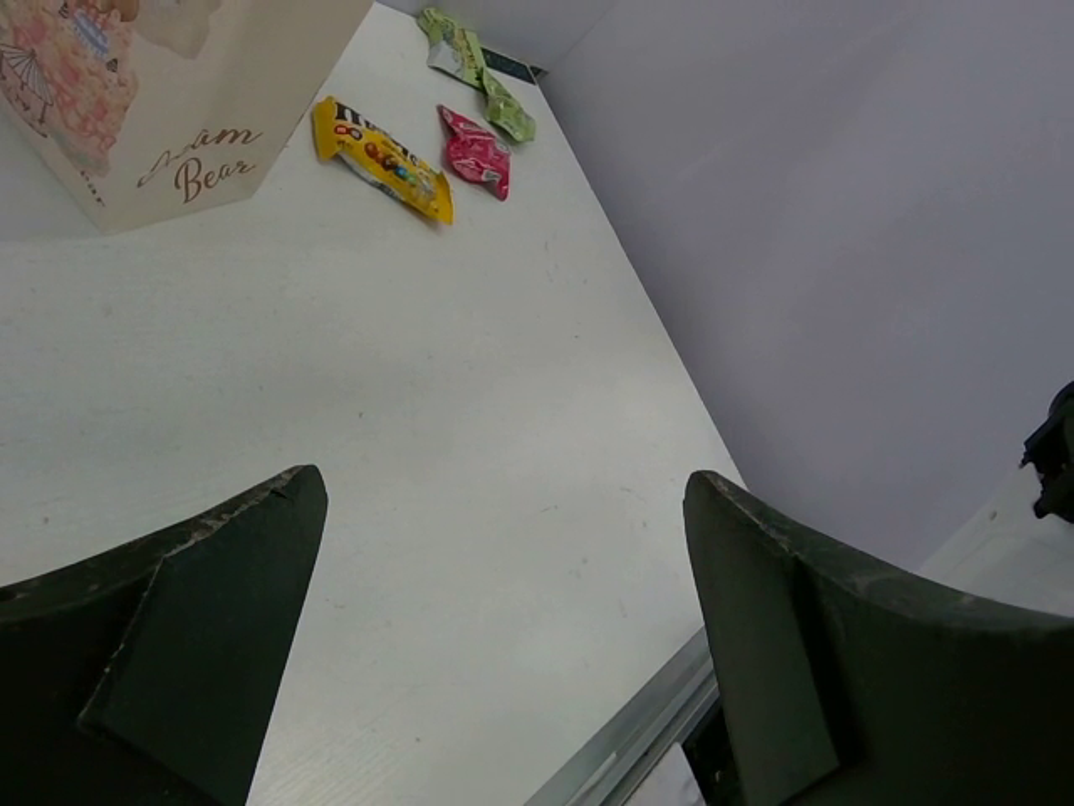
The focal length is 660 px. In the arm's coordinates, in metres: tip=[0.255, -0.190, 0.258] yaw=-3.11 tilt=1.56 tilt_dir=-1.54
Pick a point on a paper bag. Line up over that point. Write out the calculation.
Paper bag: at (161, 108)
Spot straight below the gripper: (146, 695)
Gap right in the picture ≈ -0.108 m (as if seen from straight overhead; perspective puts the point's pixel right of the landing spot)
Gap up in the picture ≈ 0.226 m
Picture right, in the arm's axes = (cos(yaw), sin(yaw)) = (cos(-3.11), sin(-3.11)) = (-1.000, -0.032)
Picture up, in the arm's axes = (-sin(yaw), cos(yaw)) = (0.032, -1.000)
Move = gap right · picture right + gap up · picture up = -0.108 · (-1.000, -0.032) + 0.226 · (0.032, -1.000) = (0.115, -0.223) m
Goal = tip + move = (0.255, -0.190) + (0.115, -0.223) = (0.370, -0.413) m
Distance to move = √(0.115² + (-0.223)²) = 0.251 m
Already lined up (within 0.02 m)? 0.251 ≥ 0.02, so no
